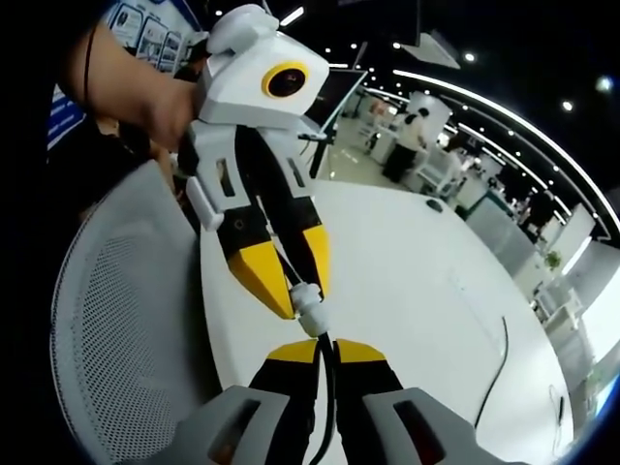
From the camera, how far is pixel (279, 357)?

Approx. 0.080 meters.

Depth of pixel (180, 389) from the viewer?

Approx. 0.152 meters.

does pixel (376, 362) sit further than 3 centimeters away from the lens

Yes.

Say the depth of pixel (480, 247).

Approx. 0.789 meters.

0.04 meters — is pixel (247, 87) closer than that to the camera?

No.

